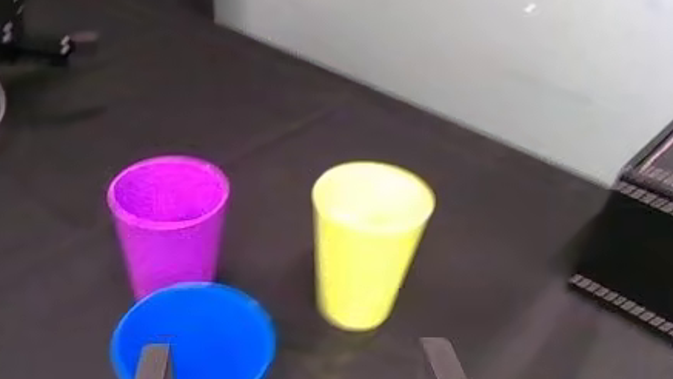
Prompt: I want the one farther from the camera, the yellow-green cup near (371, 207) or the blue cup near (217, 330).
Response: the yellow-green cup

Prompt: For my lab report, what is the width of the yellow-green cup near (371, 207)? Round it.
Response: approximately 0.06 metres

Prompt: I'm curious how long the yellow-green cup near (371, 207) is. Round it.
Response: approximately 0.10 metres

